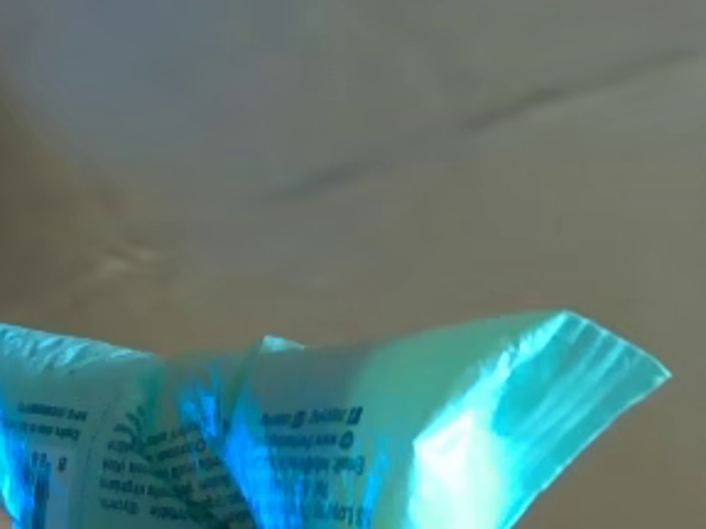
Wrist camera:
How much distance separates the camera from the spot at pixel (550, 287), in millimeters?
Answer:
244
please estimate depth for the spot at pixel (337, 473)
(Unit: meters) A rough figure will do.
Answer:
0.07
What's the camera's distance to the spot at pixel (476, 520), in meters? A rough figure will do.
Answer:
0.08
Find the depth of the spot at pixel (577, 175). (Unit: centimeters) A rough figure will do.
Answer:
22
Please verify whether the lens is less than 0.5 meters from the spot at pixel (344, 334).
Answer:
Yes
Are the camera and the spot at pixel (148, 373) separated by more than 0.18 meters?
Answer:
No
